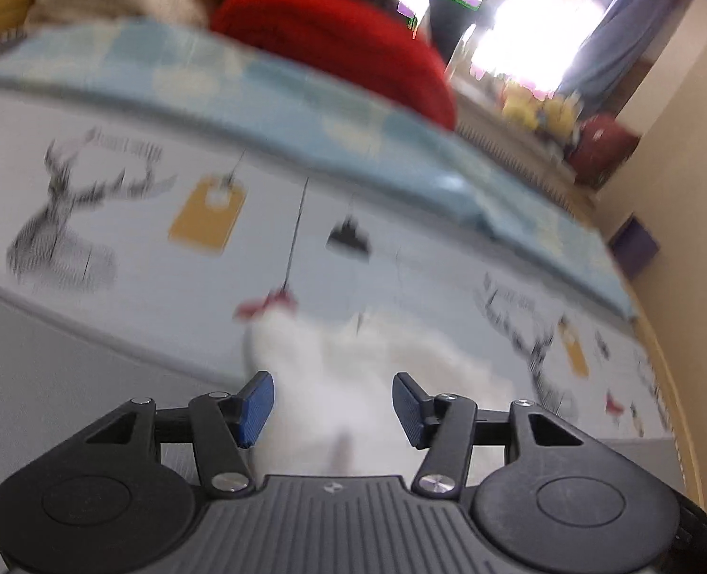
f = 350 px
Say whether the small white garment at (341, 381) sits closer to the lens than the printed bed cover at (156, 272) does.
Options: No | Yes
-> Yes
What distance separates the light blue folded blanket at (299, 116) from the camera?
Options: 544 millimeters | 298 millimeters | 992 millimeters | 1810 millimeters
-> 544 millimeters
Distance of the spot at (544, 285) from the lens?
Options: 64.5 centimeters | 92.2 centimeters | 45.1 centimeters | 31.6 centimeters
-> 64.5 centimeters
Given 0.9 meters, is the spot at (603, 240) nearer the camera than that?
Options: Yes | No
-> No
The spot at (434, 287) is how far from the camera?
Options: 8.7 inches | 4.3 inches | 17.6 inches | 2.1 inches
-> 17.6 inches
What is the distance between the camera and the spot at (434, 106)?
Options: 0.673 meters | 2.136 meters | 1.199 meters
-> 0.673 meters
